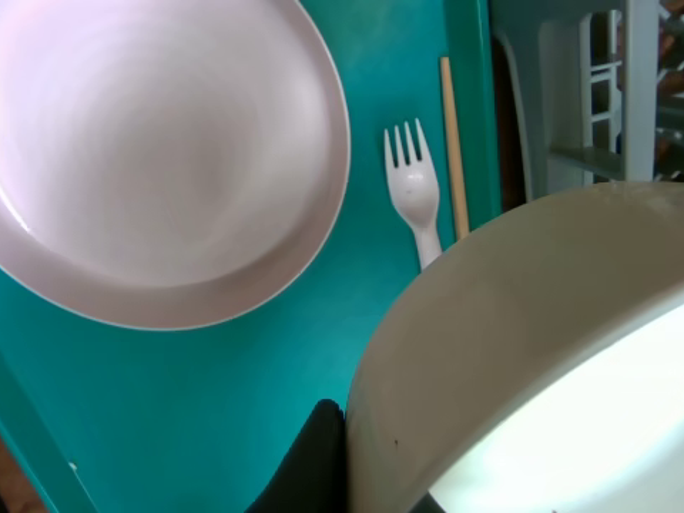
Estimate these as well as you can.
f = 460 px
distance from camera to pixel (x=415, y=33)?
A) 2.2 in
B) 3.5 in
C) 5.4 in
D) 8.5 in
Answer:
D
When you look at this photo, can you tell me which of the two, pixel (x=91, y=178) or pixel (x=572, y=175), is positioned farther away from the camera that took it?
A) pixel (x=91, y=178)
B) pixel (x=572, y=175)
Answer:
A
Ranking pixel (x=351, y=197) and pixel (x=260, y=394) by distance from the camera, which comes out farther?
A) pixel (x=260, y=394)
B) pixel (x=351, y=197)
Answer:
A
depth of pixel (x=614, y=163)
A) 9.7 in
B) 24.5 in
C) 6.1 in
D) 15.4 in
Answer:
C
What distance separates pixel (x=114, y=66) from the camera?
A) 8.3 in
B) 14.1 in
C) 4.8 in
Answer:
A
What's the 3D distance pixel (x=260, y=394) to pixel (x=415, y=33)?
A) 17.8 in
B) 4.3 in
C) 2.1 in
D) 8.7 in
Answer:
D
